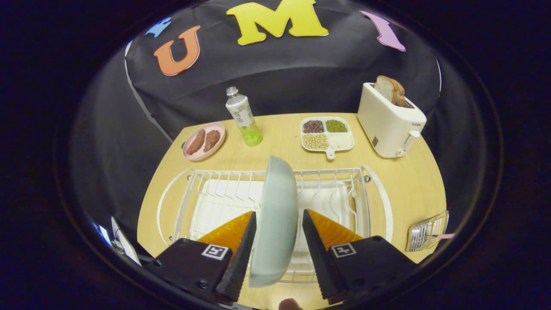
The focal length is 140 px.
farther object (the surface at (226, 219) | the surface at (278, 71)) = the surface at (278, 71)
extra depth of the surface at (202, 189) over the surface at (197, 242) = 28.2 cm
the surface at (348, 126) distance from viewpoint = 38.4 cm
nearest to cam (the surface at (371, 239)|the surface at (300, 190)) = the surface at (371, 239)
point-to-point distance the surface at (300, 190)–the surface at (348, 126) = 26.9 cm
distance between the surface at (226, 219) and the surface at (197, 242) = 24.9 cm
